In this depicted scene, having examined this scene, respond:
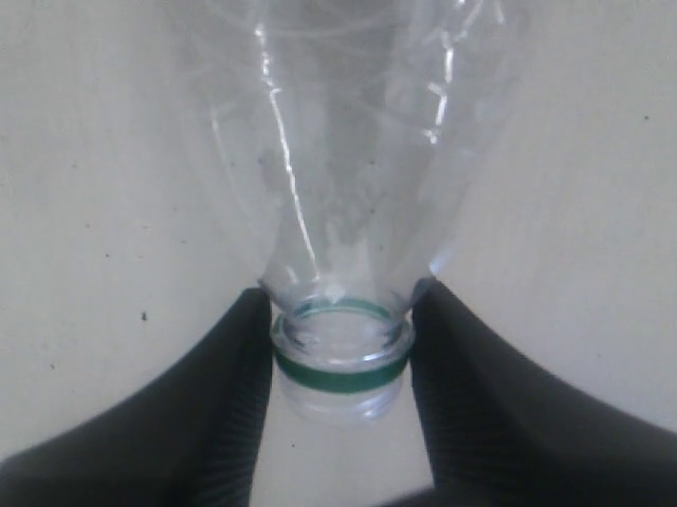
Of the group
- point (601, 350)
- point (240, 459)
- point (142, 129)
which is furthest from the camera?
point (601, 350)

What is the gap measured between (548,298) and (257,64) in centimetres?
10.8

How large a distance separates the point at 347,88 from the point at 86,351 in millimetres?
118

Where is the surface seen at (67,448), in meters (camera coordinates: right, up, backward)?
(-0.032, -0.026, -0.062)

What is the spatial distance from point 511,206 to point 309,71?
0.067 metres

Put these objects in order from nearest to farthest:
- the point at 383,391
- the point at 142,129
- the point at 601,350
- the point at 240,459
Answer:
the point at 240,459
the point at 383,391
the point at 142,129
the point at 601,350

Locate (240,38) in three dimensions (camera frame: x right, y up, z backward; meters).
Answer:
(-0.023, 0.047, -0.128)

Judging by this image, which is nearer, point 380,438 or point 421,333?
point 421,333

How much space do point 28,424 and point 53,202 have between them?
0.282 feet

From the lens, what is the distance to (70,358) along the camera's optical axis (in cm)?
17.0

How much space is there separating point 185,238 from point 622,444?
4.77 inches

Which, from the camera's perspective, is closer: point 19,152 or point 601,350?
point 19,152

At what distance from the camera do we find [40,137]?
0.141 meters

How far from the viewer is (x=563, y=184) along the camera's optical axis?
14.3 cm

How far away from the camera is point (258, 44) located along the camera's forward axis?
12.7 cm

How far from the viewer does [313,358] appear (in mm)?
111

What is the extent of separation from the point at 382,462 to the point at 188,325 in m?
0.085

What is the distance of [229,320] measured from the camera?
0.106m

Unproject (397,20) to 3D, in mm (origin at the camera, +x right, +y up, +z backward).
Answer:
(14, 50, -124)

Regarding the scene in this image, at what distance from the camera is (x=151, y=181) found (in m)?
0.145

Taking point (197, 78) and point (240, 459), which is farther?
point (197, 78)

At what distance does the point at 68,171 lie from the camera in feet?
0.475

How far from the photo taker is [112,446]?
0.062 meters
